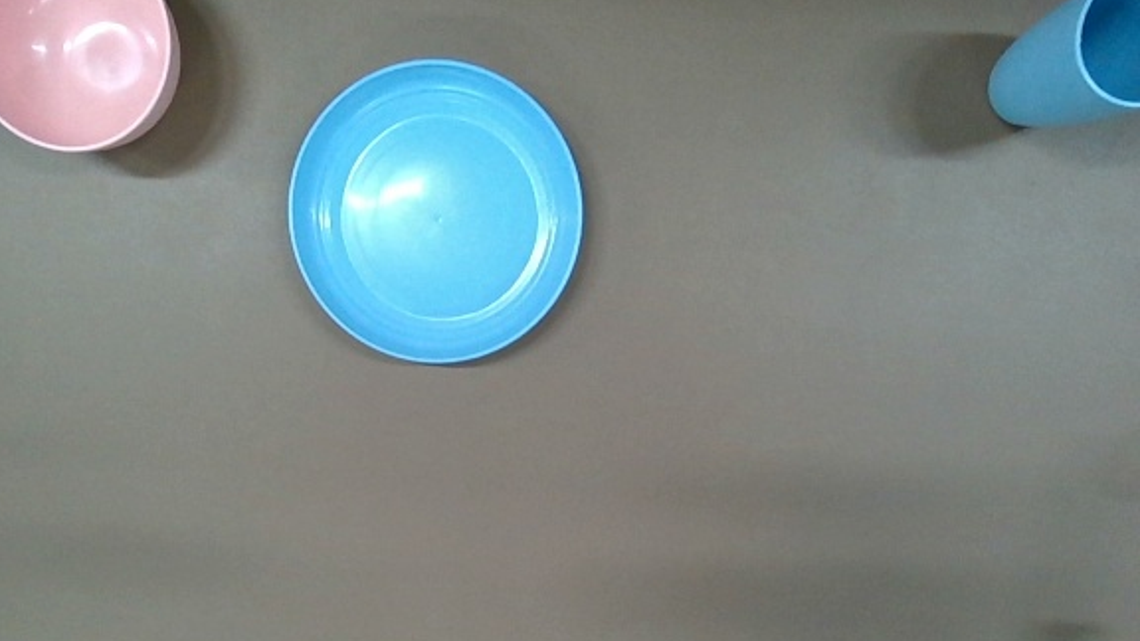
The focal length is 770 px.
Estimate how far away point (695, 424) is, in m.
0.557
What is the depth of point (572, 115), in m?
0.524
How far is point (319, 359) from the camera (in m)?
0.556
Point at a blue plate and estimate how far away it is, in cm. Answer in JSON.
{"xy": [436, 212], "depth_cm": 53.0}
